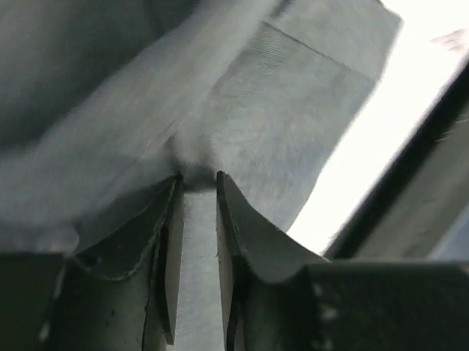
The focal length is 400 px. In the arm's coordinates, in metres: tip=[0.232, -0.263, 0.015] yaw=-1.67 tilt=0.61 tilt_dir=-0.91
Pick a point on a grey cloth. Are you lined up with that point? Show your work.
Grey cloth: pixel (112, 46)
Spot straight below the gripper: (190, 176)
Gap right in the image ≈ -0.024 m
Gap up in the image ≈ 0.053 m
Image right, in the arm's axes = (cos(yaw), sin(yaw)) = (cos(-1.67), sin(-1.67)) = (-0.099, -0.995)
Image up, in the arm's axes = (-sin(yaw), cos(yaw)) = (0.995, -0.099)
Move = gap right * image right + gap up * image up = -0.024 * (-0.099, -0.995) + 0.053 * (0.995, -0.099) = (0.055, 0.019) m
New position = tip + move = (0.232, -0.263) + (0.055, 0.019) = (0.287, -0.244) m
Length of the move = sqrt(0.055^2 + 0.019^2) = 0.058 m
Lined up (within 0.02 m)? 0.058 >= 0.02, so no
